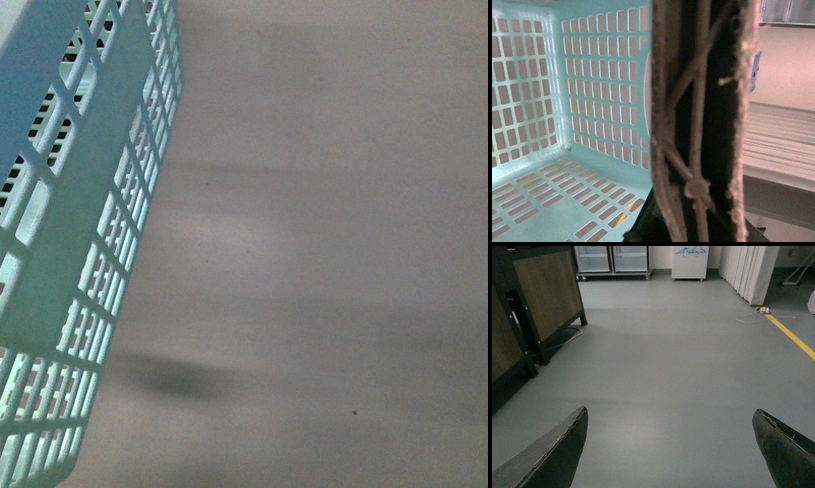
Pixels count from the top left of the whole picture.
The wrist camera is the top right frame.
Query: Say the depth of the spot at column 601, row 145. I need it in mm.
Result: approx. 330 mm
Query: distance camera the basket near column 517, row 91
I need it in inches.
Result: approx. 11.7 in
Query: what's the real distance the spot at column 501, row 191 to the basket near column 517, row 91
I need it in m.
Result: approx. 0.122 m
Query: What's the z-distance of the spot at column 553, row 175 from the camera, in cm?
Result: approx. 32.3 cm
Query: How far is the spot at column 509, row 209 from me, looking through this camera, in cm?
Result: approx. 26.8 cm
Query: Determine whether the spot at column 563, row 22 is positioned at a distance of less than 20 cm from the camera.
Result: no
